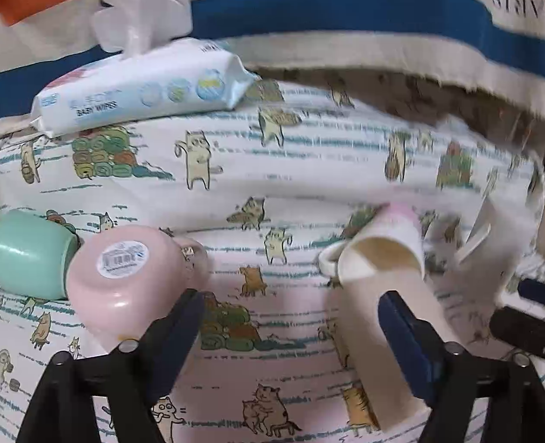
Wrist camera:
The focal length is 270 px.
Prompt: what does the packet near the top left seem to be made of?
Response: soft, shiny plastic

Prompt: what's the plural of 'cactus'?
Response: it's 'cacti', though 'cactuses' is fine too.

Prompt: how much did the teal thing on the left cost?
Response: i can't tell its price from a photo.

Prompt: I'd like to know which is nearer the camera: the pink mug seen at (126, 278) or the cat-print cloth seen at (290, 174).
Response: I'd say the pink mug.

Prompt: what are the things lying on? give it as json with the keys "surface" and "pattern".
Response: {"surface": "cloth", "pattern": "cartoon cats and plants"}

